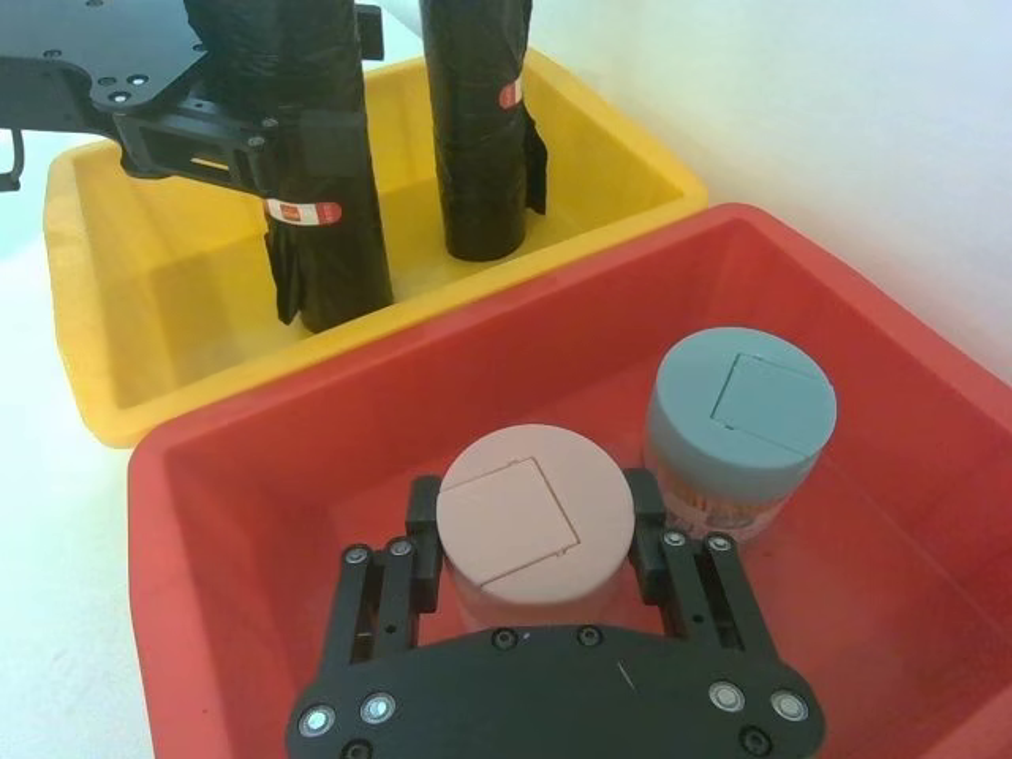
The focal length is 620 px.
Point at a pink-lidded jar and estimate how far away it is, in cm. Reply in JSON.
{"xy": [527, 521], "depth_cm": 15.4}
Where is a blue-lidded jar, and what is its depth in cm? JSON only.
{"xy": [740, 404], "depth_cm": 16.6}
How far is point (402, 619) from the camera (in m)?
0.133
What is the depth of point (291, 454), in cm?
20.7
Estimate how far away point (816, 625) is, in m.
0.205
